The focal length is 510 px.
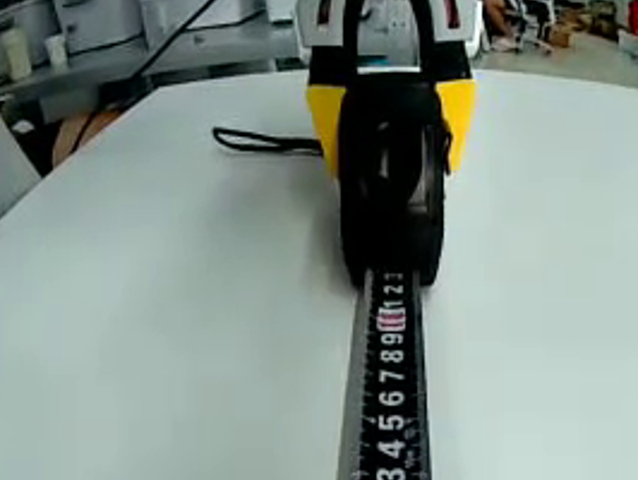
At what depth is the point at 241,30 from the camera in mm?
1222

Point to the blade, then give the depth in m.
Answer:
[392,426], 0.145 m

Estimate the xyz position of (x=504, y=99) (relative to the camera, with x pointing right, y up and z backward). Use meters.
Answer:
(0.179, 0.146, -0.472)

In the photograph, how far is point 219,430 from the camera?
168 millimetres

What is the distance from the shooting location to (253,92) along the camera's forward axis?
542mm

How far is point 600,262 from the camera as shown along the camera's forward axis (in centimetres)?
23.2

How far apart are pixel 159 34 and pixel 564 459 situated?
1.240m

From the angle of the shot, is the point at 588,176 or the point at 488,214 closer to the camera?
the point at 488,214

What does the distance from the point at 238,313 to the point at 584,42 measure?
5.614 meters

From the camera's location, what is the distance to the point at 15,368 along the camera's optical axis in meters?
0.206

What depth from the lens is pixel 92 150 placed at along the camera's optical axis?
1.485 ft

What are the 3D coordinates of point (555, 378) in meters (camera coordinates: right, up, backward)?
(0.089, -0.051, -0.172)

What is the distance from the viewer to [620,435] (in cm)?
14.5

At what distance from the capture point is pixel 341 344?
199 millimetres

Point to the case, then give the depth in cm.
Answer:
[396, 183], 21.0 cm

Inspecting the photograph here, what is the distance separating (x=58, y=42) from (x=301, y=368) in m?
1.530

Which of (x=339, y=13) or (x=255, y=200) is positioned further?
(x=255, y=200)

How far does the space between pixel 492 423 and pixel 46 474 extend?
0.544ft

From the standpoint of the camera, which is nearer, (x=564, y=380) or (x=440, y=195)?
(x=564, y=380)
